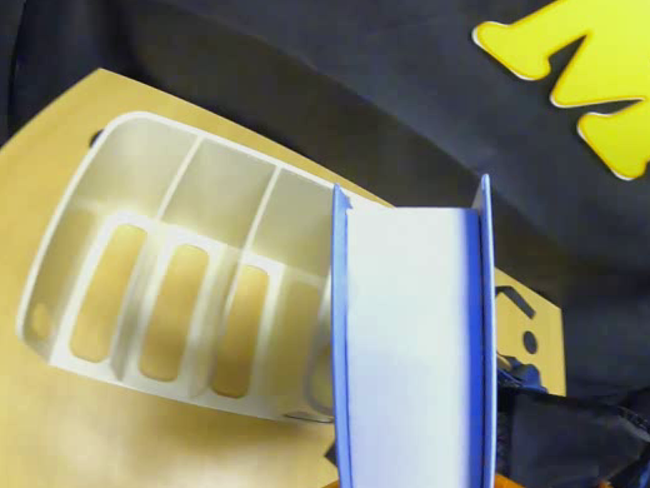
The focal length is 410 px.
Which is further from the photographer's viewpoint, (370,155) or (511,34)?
(370,155)

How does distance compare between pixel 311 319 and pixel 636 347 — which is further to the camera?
pixel 636 347

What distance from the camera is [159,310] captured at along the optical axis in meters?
0.40

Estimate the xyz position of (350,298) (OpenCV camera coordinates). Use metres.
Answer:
(0.007, 0.016, 0.105)

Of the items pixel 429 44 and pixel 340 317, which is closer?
pixel 340 317

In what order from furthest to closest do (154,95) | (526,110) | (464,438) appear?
1. (154,95)
2. (526,110)
3. (464,438)

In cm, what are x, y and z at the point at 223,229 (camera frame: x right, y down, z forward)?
(-11.6, -2.1, 44.1)

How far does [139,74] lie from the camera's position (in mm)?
522

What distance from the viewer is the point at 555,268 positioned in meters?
0.66

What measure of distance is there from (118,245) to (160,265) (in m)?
0.06

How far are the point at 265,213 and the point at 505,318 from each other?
20.58 inches

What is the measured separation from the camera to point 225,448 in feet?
1.20

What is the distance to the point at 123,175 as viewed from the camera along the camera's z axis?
0.36 metres

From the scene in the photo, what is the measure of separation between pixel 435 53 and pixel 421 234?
0.41 metres

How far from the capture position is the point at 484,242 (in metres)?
0.10

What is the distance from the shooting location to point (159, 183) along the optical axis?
0.38 meters

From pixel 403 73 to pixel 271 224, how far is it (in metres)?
0.26

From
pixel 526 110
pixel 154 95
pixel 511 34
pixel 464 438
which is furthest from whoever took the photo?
pixel 154 95

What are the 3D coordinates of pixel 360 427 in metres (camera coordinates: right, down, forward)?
(0.008, 0.055, 0.094)

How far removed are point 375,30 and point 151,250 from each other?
377 millimetres

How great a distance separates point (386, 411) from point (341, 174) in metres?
0.56

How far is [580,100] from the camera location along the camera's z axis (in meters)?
0.39

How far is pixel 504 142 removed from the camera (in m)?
0.48
